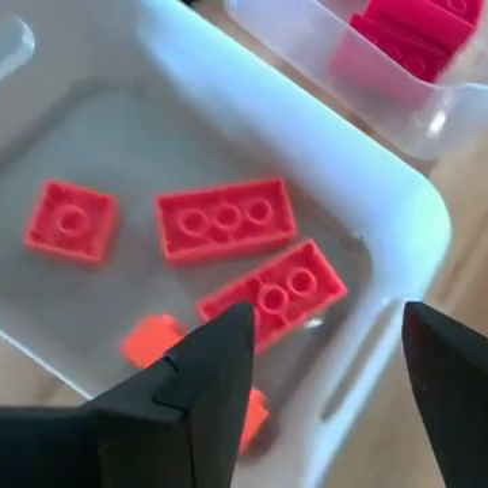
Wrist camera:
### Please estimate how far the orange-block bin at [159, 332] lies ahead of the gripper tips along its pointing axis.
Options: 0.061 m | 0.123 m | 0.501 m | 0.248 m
0.061 m

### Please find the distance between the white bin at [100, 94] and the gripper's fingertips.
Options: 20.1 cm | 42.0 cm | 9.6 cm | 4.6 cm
20.1 cm

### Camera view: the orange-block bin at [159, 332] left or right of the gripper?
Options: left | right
left

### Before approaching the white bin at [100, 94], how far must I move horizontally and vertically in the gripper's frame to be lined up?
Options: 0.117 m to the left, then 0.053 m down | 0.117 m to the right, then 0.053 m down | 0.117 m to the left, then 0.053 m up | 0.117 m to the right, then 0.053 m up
0.117 m to the left, then 0.053 m up

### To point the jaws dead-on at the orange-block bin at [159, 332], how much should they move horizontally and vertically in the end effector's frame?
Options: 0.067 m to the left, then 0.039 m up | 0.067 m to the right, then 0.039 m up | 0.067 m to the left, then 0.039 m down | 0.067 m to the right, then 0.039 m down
0.067 m to the left, then 0.039 m down

